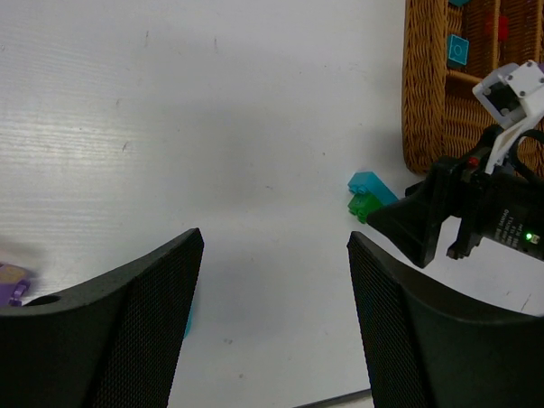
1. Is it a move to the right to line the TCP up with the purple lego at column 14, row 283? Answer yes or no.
no
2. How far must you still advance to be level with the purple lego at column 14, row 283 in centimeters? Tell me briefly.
The purple lego at column 14, row 283: 2.3 cm.
